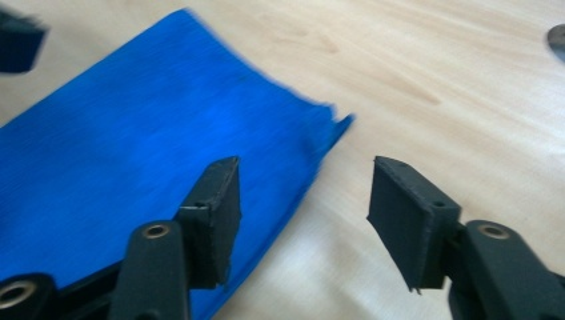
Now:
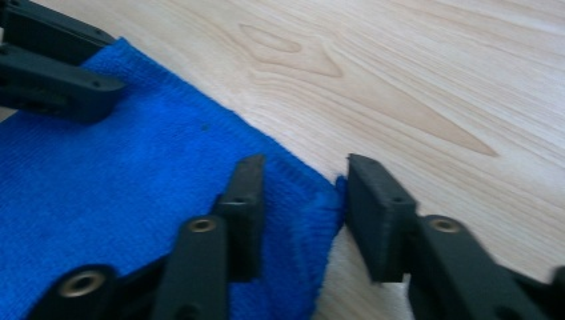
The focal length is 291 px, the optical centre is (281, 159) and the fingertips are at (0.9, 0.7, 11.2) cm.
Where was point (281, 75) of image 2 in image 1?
[294, 49]
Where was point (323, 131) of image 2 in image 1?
[325, 85]
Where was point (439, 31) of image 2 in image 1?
[404, 26]
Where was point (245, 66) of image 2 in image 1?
[268, 42]
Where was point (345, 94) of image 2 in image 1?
[340, 62]
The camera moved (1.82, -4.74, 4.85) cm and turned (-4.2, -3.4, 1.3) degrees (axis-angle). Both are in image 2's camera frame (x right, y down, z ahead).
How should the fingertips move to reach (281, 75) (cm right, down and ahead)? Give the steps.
Match in image 1: (294, 49)
Lens distortion: small
Without the rotation = (294, 49) rotated by (4.2, 3.4, -1.3) degrees = (309, 23)
Parallax in y = 23 − 75 = -52 px
Pixels from centre = 23 − 159 = -136 px
Depth = (focal length × move down − pixels from centre × move ahead) ÷ parallax = (291 × (-4.74) − (-136) × 4.85) ÷ (-52) = (-1379.34 − (-659.6)) ÷ (-52) = -719.74 ÷ (-52) = 13.8 cm
Right of the camera = (x − centre x) × depth ÷ focal length = (281 − 281) × 13.8 ÷ 291 = 0.0 cm
Down from the camera = (y − centre y) × depth ÷ focal length = (75 − 159) × 13.8 ÷ 291 = -4.0 cm
Offset = (right, down, depth) − fingertips = (0.0, -4.0, 13.8) − (0.9, 0.7, 11.2) = (-0.9, -4.7, 2.6) cm
Would closing now pinch that exact spot? no
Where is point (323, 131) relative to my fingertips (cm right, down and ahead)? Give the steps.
Match in image 1: (325, 85)
Lens distortion: small
Without the rotation = (325, 85) rotated by (4.2, 3.4, -1.3) degrees = (342, 60)
Parallax in y = 60 − 131 = -71 px
Pixels from centre = 60 − 159 = -99 px
Depth = (focal length × move down − pixels from centre × move ahead) ÷ parallax = (291 × (-4.74) − (-99) × 4.85) ÷ (-71) = (-1379.34 − (-480.15)) ÷ (-71) = -899.19 ÷ (-71) = 12.7 cm
Right of the camera = (x − centre x) × depth ÷ focal length = (323 − 281) × 12.7 ÷ 291 = 1.8 cm
Down from the camera = (y − centre y) × depth ÷ focal length = (131 − 159) × 12.7 ÷ 291 = -1.2 cm
Offset = (right, down, depth) − fingertips = (1.8, -1.2, 12.7) − (0.9, 0.7, 11.2) = (0.9, -1.9, 1.5) cm
Would closing now pinch that exact spot? no
